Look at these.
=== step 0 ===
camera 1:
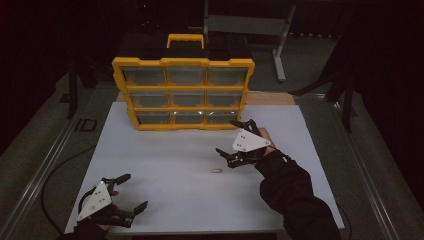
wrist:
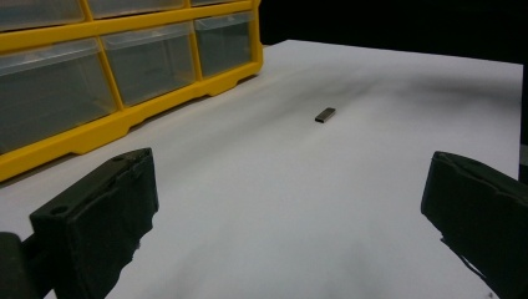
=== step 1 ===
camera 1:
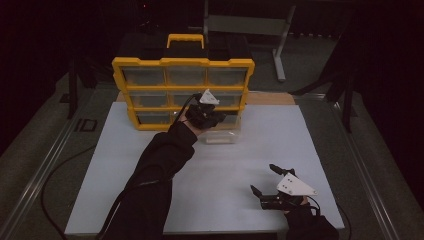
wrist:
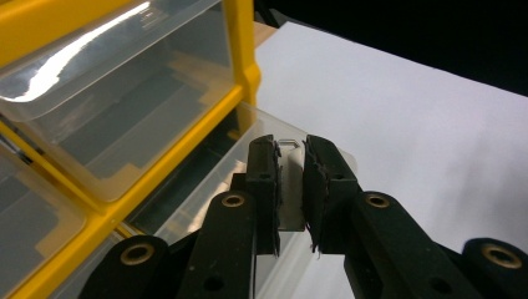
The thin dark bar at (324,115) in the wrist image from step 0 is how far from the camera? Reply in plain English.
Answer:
32.6 cm, roughly.
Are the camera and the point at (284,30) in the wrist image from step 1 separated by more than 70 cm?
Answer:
no
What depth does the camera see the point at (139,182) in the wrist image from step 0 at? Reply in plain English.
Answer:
Depth: 8.4 cm.
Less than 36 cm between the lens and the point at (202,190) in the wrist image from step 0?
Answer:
yes
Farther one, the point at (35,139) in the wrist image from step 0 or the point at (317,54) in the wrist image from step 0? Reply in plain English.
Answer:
The more distant is the point at (317,54) in the wrist image from step 0.
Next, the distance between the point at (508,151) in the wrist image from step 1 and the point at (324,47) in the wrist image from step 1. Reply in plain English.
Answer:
The distance is about 27.7 cm.
